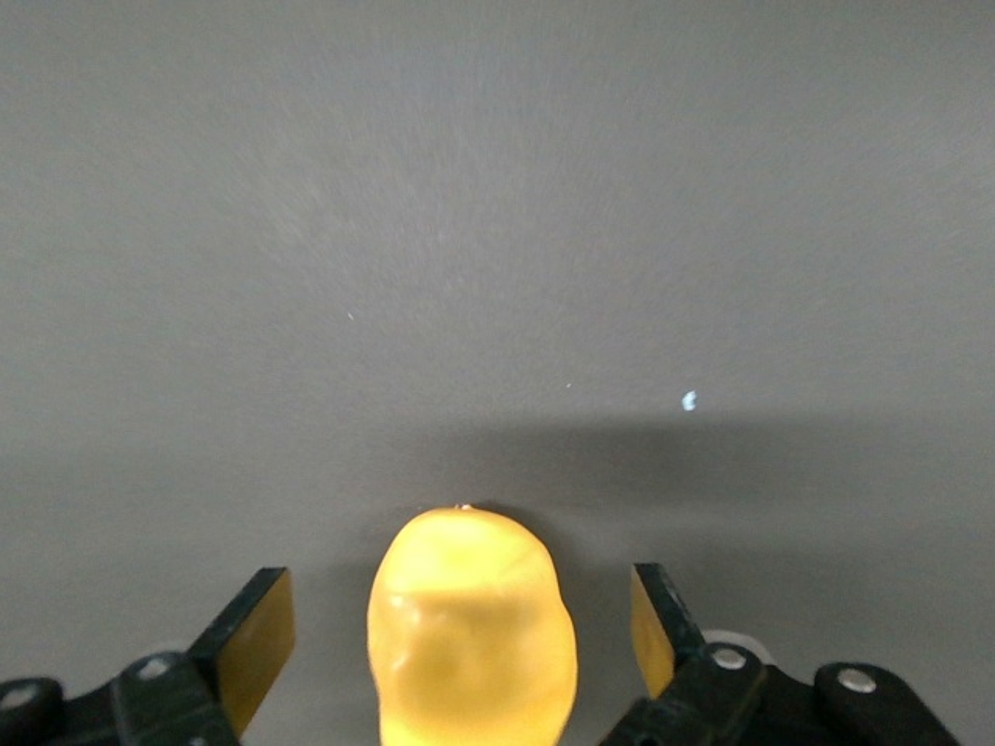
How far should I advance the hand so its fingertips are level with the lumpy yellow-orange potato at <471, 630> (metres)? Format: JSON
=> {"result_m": 0.006}
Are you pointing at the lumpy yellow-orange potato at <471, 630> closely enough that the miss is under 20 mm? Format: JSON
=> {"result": true}
